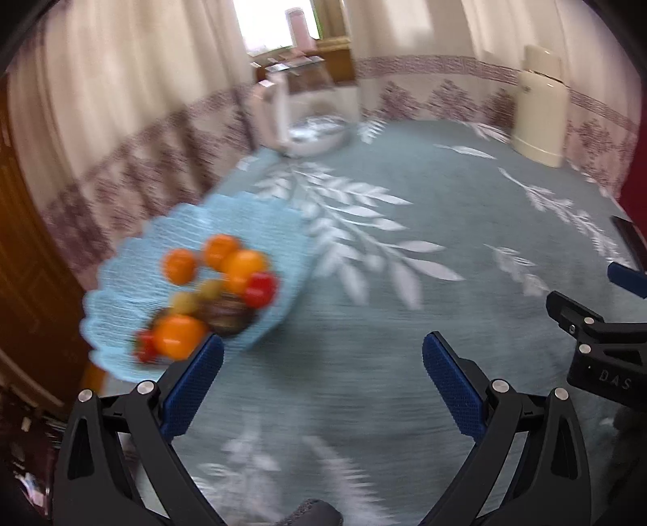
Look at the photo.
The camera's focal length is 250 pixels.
Q1. In three-dimensional space, how far apart are the spot at pixel (497, 326) and the spot at pixel (478, 164)? A rough figure will do.
A1. ~11 inches

Q2. Estimate the distance from the camera to the spot at pixel (397, 416). A rough figure will do.
A2. ~5 inches

Q3. Estimate depth: the spot at pixel (497, 326). A rough figure will do.
A3. ~6 inches

Q4. depth from camera for the spot at pixel (255, 400)
A rough figure will do.
A4. ~6 inches

Q5. Estimate the distance from the camera to the spot at pixel (309, 441). A rough figure will do.
A5. ~5 inches

Q6. Say the depth of the spot at pixel (392, 187). A rough figure will do.
A6. ~12 inches

Q7. Depth to the spot at pixel (254, 272), please. A rough figure will do.
A7. ~7 inches

